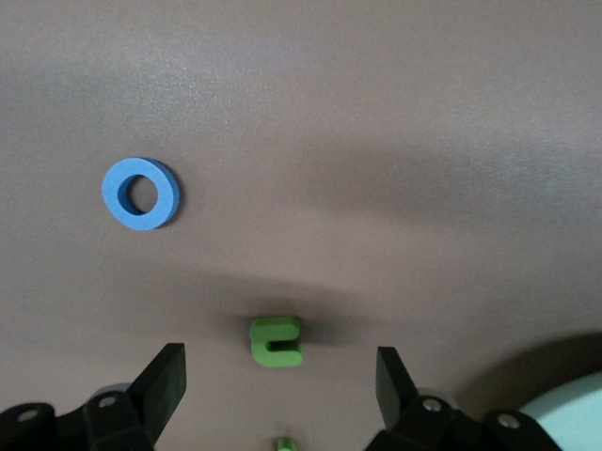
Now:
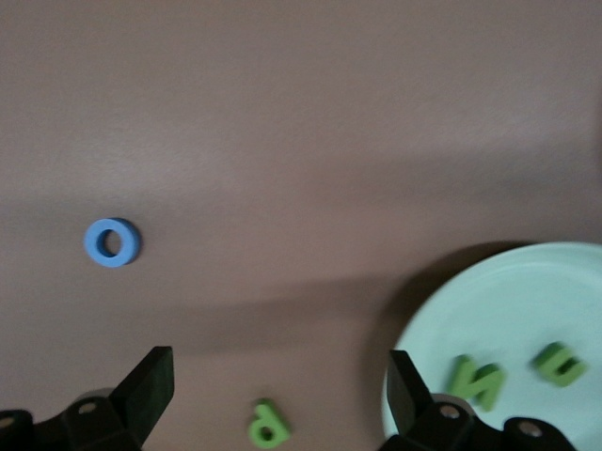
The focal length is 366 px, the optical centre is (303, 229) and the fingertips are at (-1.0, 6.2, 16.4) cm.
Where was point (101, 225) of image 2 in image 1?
[131, 165]
